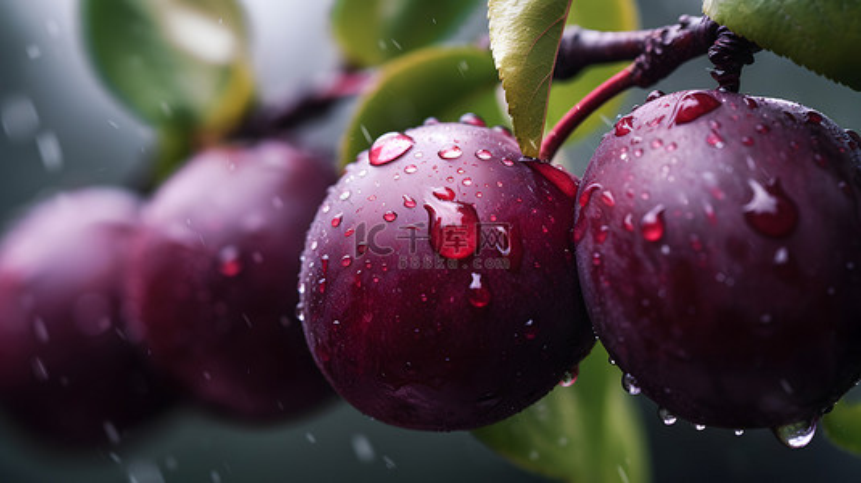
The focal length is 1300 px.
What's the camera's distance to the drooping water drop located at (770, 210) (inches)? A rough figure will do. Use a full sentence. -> The drooping water drop located at (770, 210) sits 7 inches from the camera.
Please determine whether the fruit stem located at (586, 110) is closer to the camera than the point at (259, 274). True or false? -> True.
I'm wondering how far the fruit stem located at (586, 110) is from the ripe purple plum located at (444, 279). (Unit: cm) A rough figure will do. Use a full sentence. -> The Euclidean distance from the ripe purple plum located at (444, 279) to the fruit stem located at (586, 110) measures 4 centimetres.
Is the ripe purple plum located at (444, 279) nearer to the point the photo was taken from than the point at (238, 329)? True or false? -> True.
